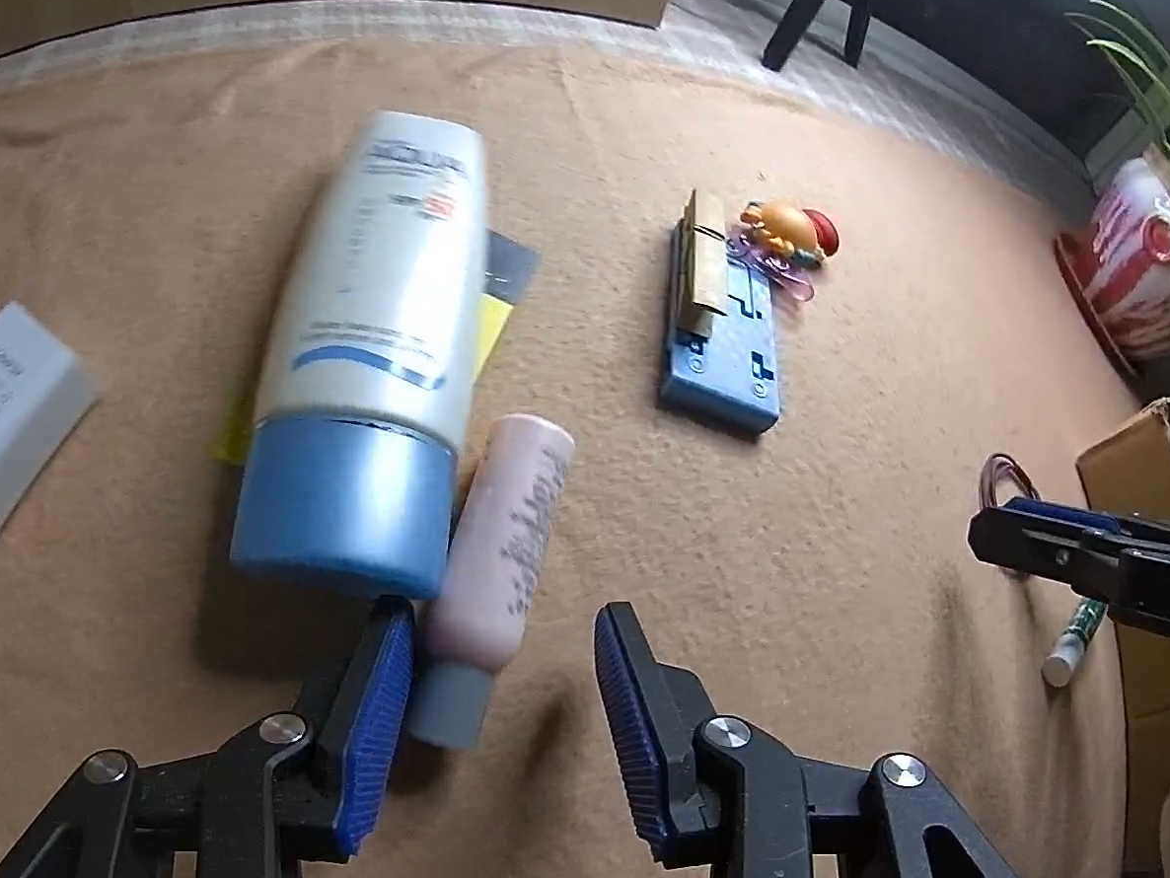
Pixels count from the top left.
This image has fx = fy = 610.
[request] After turning the image 90 degrees clockwise, is the blue strip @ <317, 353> above or below the blue block @ <723, 375>?
[reply] above
[request] Using screen coordinates where y increases downward, is the dy needed to move a cursor from the blue strip to the pink tube negative or positive?
[reply] positive
[request] Turn this photo 90° to the right: does the pink tube end up below or above the blue block @ <723, 375>?
[reply] above
[request] Which half of the picture would contain the blue strip, right or left, after a flip that keeps the top and bottom edges where they are?
[reply] right
[request] Moving straight from the camera at a steady speed, which of the blue block @ <723, 375> or the pink tube would be reached later?
[reply] the blue block
[request] If you slide a sheet of paper down over the printed photo from its top edge, which of the blue block @ <723, 375> or the pink tube gets hidden first?
[reply] the blue block
